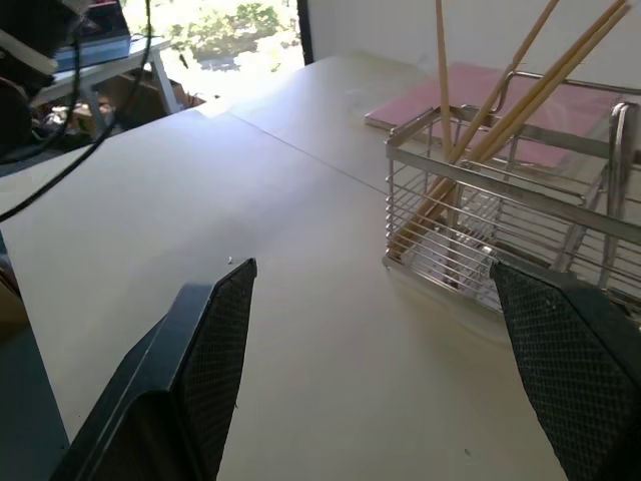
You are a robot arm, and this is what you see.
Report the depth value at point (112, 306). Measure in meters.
Approx. 0.378 meters
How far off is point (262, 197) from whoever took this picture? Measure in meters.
Approx. 0.498 meters
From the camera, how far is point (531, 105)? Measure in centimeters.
Approx. 27.4 centimeters
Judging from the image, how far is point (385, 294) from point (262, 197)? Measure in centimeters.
Approx. 21.7 centimeters
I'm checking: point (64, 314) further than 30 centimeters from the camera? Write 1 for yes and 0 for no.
1
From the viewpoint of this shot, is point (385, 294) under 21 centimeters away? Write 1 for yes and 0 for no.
0
